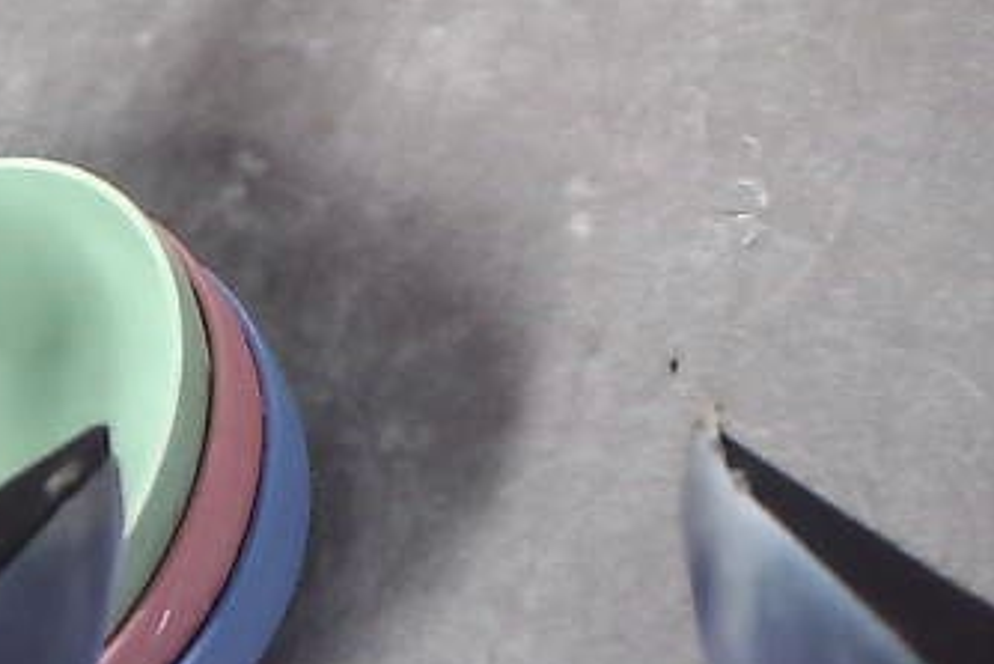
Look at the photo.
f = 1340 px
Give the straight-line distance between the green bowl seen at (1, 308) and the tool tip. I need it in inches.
10.4 inches
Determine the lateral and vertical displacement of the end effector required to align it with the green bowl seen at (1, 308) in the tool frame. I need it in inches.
left by 4.4 inches; down by 3.6 inches
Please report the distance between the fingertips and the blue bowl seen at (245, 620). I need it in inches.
8.2 inches
